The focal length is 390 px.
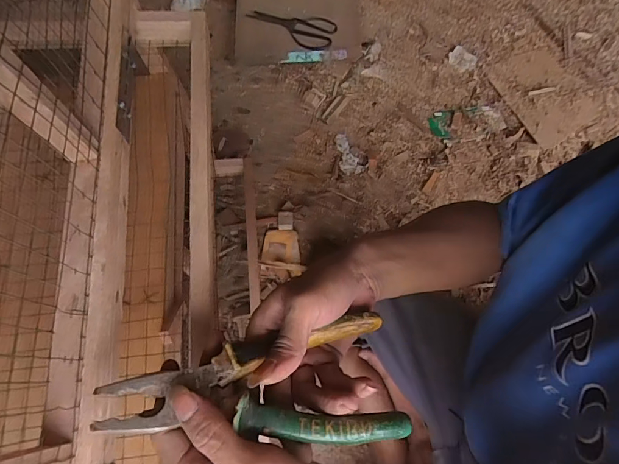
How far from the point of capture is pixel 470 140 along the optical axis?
31.99 inches

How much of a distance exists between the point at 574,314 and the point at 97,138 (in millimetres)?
400

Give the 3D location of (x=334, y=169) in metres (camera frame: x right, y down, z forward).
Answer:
(0.052, -0.129, 0.803)

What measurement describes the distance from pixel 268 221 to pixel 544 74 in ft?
2.262

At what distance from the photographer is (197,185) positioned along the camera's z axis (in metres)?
0.358

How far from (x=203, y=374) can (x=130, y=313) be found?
0.419 ft

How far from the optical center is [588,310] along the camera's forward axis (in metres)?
0.268

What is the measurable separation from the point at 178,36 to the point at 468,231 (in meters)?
0.386

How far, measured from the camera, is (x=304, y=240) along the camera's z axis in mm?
767

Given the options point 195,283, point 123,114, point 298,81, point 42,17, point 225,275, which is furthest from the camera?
point 298,81

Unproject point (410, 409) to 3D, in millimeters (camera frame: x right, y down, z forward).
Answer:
(156, 274, 599)

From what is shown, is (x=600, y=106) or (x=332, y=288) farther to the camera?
(x=600, y=106)

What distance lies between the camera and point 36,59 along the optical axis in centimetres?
43.3

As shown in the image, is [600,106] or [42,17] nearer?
[42,17]

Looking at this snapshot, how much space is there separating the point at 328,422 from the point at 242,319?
48.4 cm

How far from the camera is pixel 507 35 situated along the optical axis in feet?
2.978

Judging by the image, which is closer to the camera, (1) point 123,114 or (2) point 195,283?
(2) point 195,283

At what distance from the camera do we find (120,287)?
311 millimetres

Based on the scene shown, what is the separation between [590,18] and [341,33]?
60.6 centimetres

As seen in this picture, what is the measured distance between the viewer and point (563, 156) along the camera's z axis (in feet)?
2.600

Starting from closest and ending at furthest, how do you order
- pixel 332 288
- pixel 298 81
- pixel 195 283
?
pixel 332 288, pixel 195 283, pixel 298 81

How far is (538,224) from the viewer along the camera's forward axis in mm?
330

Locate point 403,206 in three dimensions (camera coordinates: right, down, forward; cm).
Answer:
(19.0, -5.3, 78.8)
